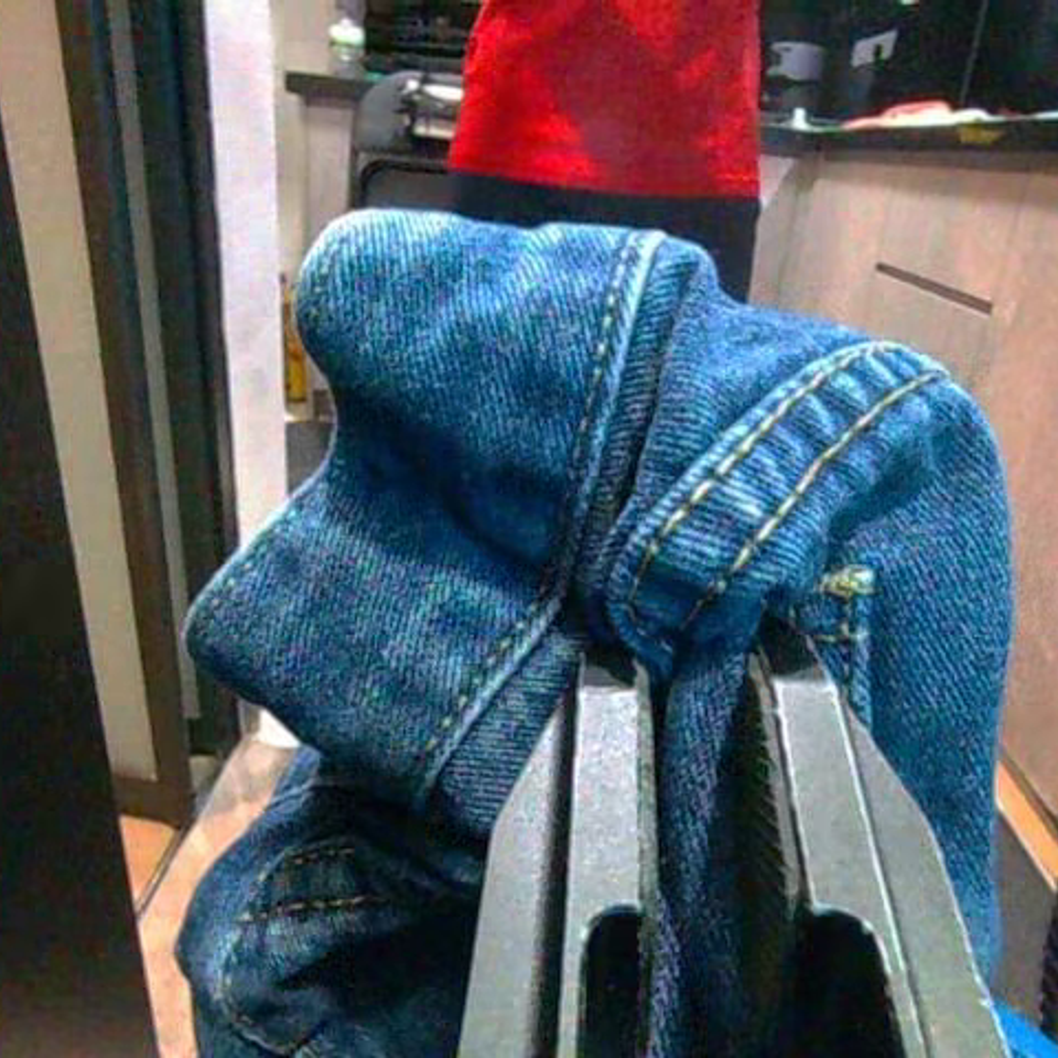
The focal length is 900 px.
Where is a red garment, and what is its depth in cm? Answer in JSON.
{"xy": [618, 98], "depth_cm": 95.4}
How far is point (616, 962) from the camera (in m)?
0.07
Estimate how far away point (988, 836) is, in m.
0.10
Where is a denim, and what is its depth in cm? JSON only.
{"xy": [589, 446], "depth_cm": 9.3}
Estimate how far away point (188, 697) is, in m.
1.02
